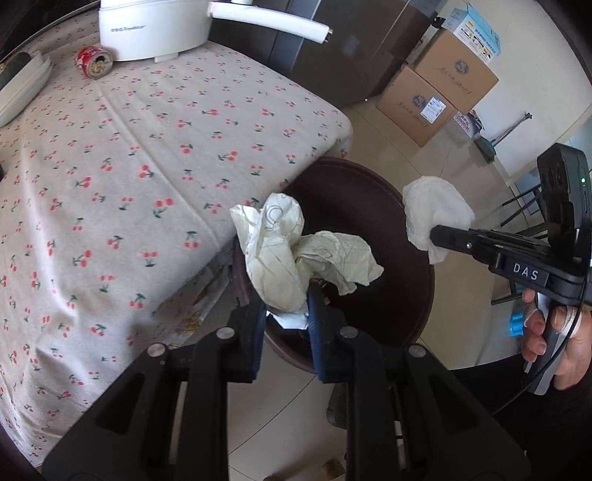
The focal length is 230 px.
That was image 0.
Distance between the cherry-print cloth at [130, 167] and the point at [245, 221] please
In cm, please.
13.0cm
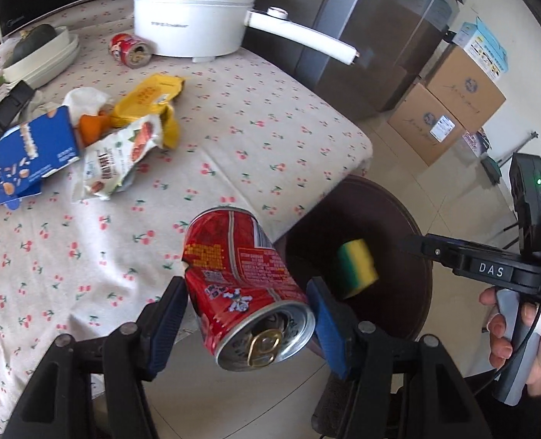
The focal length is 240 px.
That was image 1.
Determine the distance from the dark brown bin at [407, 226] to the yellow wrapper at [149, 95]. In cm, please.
41.7cm
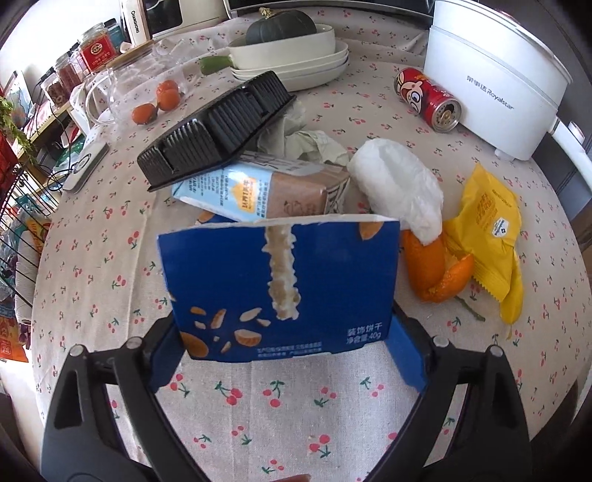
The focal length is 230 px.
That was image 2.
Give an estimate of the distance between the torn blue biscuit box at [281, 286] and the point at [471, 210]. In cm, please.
14.5cm
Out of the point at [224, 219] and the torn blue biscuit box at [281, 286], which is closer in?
The torn blue biscuit box at [281, 286]
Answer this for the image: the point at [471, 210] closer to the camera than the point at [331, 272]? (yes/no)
No
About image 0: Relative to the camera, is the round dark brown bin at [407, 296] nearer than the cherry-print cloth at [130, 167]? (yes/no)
No
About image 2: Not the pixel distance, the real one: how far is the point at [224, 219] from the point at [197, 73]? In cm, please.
35.2cm
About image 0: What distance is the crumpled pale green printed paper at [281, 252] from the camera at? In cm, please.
11.0cm
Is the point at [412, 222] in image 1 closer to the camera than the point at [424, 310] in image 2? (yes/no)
No
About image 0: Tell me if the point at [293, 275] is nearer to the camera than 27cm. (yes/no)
Yes
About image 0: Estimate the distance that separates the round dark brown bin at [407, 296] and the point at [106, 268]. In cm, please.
34.3cm
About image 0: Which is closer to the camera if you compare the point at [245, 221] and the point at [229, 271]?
The point at [245, 221]
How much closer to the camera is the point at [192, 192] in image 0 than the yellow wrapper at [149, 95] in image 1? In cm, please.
7.0cm
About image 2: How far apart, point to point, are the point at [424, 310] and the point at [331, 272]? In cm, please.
8.0cm
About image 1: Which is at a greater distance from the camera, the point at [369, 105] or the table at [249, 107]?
The point at [369, 105]
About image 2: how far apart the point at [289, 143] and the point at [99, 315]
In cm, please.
21.4cm
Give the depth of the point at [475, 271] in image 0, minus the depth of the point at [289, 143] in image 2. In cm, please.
58.3cm
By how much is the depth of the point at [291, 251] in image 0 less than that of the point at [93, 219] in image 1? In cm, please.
4.7cm
